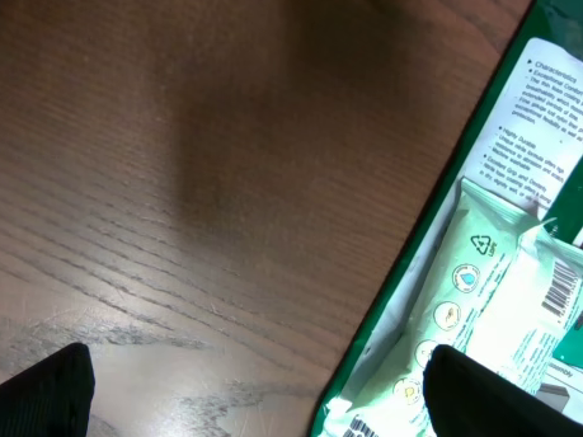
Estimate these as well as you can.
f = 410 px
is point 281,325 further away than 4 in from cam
yes
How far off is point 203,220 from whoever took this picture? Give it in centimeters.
19.6 cm
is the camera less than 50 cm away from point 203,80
yes
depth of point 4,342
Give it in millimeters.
184 mm
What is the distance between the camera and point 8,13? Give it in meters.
0.169 m
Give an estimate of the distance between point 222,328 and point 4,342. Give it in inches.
4.1 in
